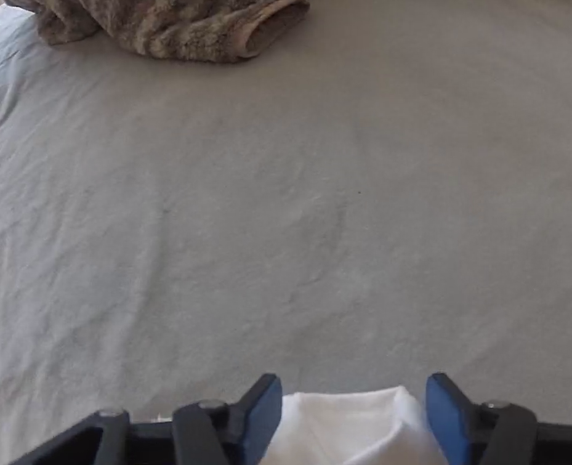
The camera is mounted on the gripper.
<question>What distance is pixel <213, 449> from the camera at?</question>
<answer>79 mm.</answer>
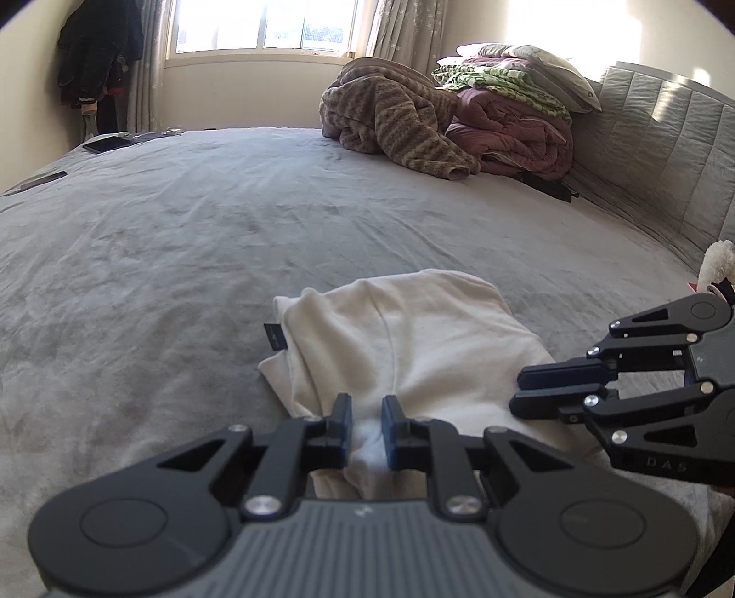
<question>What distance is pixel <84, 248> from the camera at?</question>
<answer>299 mm.</answer>
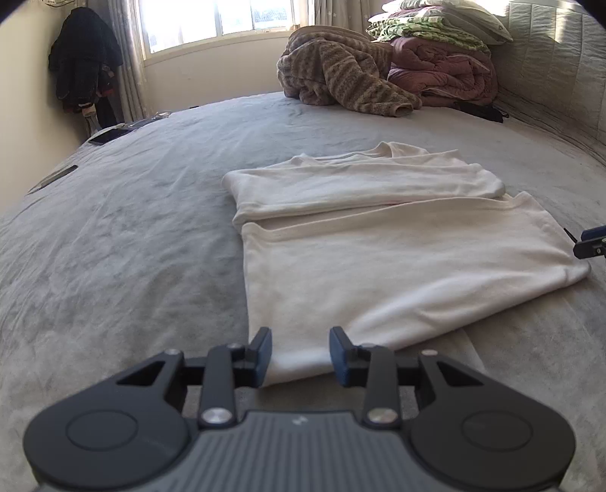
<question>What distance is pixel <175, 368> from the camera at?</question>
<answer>78 mm.</answer>
